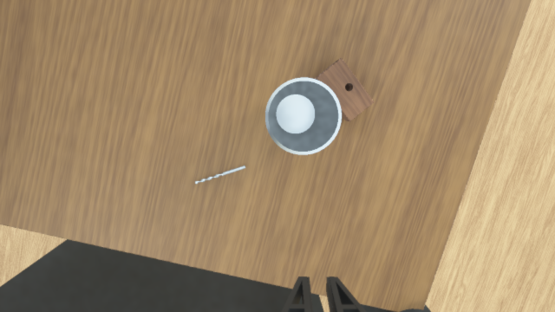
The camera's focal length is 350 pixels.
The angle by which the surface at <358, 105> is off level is 0 deg.
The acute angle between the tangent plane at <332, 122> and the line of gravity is 9 deg.
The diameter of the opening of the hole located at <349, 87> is 1 cm.
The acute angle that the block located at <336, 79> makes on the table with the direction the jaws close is 51 deg.
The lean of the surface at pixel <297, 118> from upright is 90 deg.
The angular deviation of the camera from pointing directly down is 9 deg.
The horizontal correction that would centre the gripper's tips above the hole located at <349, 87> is 11 cm.
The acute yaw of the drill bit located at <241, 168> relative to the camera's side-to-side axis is 18 deg.
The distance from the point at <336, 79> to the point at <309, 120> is 6 cm.
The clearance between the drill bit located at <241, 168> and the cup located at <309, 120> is 6 cm.
